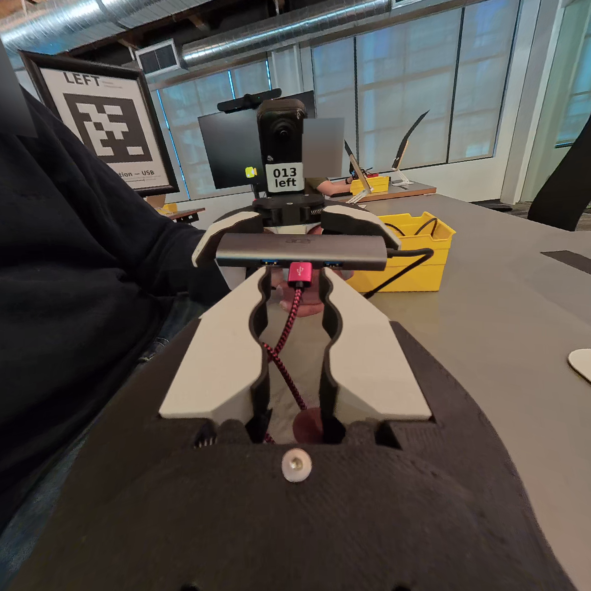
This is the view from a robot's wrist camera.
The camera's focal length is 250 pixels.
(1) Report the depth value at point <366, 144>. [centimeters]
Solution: 453.4 centimeters
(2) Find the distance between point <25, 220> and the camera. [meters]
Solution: 0.253 meters
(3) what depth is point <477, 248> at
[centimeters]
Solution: 59.2 centimeters
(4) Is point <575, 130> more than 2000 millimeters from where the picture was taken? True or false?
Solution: true
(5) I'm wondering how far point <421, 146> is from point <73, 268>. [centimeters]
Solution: 544.5 centimeters
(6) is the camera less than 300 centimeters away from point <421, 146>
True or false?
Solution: false
